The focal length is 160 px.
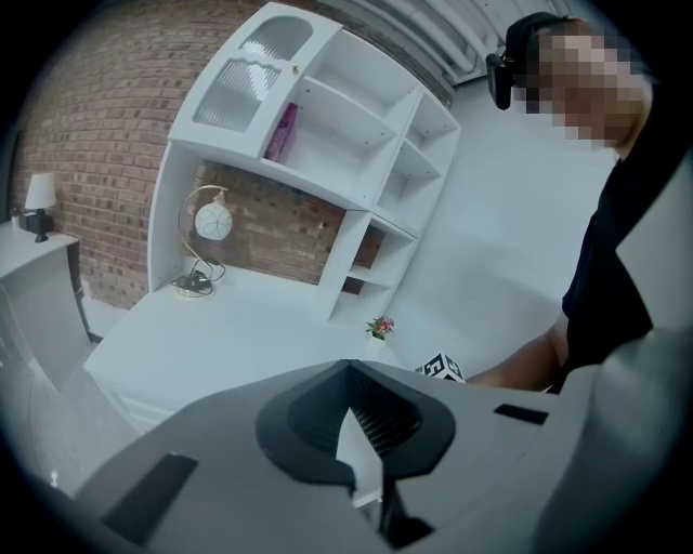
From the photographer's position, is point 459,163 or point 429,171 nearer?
point 429,171

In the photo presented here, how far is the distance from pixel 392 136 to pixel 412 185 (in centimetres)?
32.7

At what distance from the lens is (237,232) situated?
0.687 m

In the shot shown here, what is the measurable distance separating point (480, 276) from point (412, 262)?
408 mm

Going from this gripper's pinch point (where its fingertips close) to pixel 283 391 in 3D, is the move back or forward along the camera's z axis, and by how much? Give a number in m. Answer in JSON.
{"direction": "back", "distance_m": 0.045}

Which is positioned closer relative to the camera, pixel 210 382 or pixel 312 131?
pixel 210 382

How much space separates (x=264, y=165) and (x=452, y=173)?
1.002 metres

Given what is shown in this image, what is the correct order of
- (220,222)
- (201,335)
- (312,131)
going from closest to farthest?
(201,335), (220,222), (312,131)

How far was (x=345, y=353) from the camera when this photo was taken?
0.589 m

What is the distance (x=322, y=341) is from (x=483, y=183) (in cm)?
107.7

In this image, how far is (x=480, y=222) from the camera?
634mm

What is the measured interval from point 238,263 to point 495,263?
3.941 feet

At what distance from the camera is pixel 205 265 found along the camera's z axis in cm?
58.8

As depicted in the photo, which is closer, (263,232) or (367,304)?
(263,232)

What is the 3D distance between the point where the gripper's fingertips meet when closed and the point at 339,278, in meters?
0.572

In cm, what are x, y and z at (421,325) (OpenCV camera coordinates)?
(39.8, 25.2, 81.2)

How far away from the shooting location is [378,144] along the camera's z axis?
0.600 metres

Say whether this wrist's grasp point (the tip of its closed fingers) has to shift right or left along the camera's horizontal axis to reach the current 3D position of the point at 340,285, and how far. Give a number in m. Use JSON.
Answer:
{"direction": "left", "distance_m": 0.035}

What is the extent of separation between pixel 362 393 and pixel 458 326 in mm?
763

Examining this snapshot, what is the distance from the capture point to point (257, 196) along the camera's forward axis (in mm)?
662

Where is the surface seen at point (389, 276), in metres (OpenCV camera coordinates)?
(0.217, -0.009, 0.826)

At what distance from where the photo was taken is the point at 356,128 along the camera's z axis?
0.536 m

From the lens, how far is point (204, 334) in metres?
0.379

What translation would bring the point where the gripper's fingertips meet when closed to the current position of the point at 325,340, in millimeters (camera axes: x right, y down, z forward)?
(-94, 191, 506)

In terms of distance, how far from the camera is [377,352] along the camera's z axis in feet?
2.187

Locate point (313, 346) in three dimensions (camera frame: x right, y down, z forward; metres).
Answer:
(-0.121, 0.247, 0.555)

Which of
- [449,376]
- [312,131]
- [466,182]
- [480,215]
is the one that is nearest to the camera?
[449,376]
